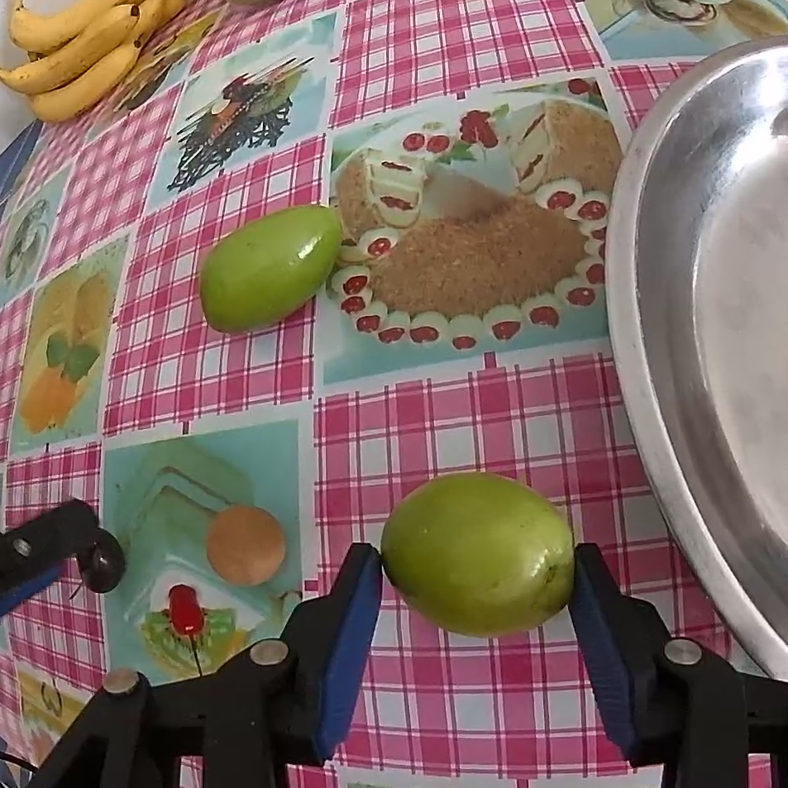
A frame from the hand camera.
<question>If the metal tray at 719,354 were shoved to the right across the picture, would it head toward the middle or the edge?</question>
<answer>the edge</answer>
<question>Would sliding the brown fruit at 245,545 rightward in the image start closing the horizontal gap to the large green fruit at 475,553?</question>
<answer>yes</answer>
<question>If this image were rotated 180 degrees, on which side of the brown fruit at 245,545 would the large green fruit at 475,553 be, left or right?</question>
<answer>left</answer>
